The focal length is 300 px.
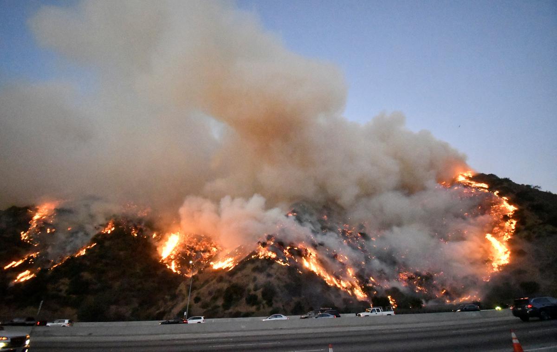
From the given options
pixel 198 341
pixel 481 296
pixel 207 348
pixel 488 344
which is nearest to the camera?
pixel 488 344

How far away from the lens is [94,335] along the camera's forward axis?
26781 mm

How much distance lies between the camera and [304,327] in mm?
28562

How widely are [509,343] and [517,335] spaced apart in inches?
132

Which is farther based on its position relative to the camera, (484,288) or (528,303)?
(484,288)

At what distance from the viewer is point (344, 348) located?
601 inches

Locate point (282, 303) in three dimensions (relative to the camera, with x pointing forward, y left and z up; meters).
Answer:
(76.19, -0.99, -31.99)

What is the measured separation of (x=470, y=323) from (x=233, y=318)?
39.0 metres

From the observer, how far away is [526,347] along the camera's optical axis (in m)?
12.3

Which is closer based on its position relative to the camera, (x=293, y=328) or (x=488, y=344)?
(x=488, y=344)

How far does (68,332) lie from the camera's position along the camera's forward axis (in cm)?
2717

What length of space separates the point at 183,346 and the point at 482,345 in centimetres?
1612

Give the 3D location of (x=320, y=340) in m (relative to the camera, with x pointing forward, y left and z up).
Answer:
(19.08, -2.67, -10.34)

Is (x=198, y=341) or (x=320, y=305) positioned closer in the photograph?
(x=198, y=341)

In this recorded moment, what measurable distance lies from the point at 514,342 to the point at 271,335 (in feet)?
60.9

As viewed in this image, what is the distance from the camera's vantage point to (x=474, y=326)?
24.9 metres

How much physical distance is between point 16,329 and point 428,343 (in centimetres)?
2322

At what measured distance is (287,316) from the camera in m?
52.7

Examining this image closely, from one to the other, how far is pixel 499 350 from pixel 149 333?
84.3ft

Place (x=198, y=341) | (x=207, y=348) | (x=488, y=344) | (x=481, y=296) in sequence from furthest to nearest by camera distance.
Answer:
(x=481, y=296) → (x=198, y=341) → (x=207, y=348) → (x=488, y=344)

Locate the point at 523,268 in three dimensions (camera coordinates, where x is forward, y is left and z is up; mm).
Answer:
(77812, -62899, -23743)

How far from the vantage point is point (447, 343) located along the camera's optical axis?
14.8 m

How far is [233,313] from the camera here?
242 ft
